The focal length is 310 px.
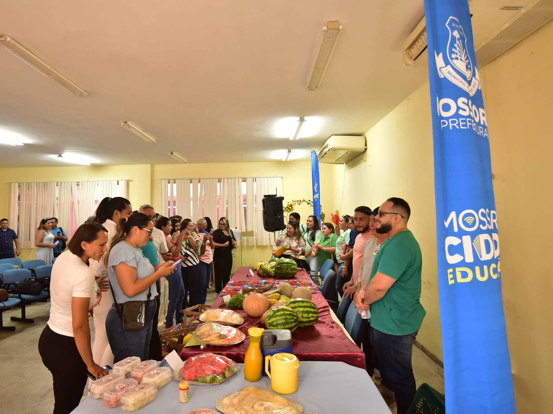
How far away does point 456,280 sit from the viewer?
1385mm

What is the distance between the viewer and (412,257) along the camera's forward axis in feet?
6.95

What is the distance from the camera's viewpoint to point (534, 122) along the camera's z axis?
2.30 metres

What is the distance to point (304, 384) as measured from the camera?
4.90ft

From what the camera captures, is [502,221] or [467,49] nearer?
[467,49]

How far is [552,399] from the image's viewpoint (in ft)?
7.17

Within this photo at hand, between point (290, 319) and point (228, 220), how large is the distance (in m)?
7.04

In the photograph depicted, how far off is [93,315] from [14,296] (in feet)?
11.0

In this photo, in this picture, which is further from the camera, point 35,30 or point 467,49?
point 35,30

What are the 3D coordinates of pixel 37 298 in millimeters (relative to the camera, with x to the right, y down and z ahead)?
(-4031, 1552, 5108)

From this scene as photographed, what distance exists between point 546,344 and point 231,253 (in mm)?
5436

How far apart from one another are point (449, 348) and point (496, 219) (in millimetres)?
663

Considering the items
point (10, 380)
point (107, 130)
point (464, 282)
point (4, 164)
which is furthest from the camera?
point (4, 164)

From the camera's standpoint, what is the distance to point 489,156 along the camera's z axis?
1551 millimetres

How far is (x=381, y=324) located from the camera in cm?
222

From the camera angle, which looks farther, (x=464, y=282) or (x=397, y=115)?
(x=397, y=115)

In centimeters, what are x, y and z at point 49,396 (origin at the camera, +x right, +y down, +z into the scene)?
(-217, 181, 290)

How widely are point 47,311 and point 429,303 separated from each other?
258 inches

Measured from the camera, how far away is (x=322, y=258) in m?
5.90

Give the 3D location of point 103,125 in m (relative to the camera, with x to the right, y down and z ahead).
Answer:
(-3.01, -1.42, 5.29)

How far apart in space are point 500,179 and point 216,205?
7415 mm

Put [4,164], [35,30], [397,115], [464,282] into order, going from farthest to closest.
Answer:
[4,164] → [397,115] → [35,30] → [464,282]

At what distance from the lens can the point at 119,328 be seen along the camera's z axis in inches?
88.7
